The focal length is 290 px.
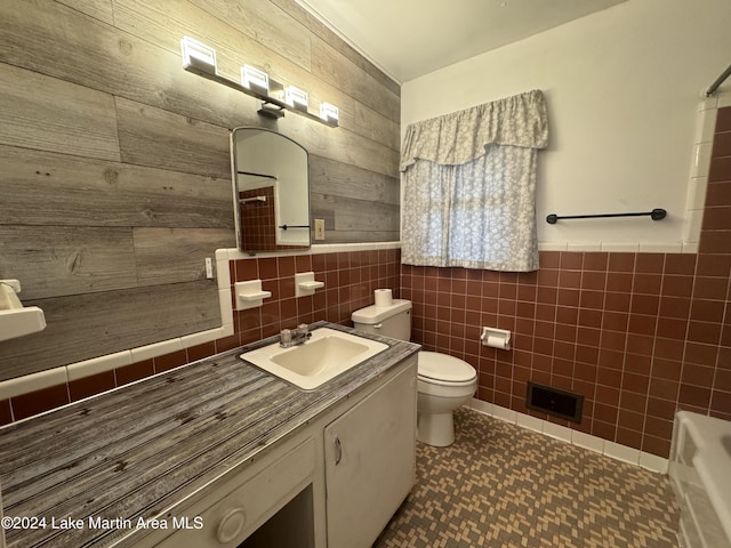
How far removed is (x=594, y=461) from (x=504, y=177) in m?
1.76

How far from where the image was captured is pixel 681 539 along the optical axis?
1.18 metres

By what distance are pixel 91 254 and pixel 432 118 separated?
208 cm

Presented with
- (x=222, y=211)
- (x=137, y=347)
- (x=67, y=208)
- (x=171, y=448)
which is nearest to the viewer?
(x=171, y=448)

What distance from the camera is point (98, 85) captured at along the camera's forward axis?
0.90 metres

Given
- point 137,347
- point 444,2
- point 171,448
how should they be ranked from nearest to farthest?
point 171,448, point 137,347, point 444,2

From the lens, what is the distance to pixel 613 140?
1571mm

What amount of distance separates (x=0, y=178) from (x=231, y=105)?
2.49ft

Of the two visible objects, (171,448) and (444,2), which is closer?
(171,448)

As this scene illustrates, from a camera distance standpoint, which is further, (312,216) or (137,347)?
(312,216)

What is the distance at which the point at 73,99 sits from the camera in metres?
0.86

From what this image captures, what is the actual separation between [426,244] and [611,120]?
1.23 meters

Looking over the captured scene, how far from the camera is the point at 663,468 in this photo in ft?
5.18

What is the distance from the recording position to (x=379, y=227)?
84.2 inches

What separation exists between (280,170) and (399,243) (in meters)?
1.17

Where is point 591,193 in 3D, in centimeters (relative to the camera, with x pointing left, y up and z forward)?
(-129, 46, 165)

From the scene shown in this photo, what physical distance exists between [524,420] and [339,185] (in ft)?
6.53

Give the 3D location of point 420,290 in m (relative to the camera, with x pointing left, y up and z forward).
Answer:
(-0.44, -0.13, 2.30)

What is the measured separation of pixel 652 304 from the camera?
1.54m

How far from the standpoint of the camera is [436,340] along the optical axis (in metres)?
2.28

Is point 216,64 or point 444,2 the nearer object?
point 216,64

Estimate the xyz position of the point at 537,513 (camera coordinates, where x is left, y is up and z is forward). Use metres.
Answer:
(-0.81, -1.13, 1.36)

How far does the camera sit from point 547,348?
184cm
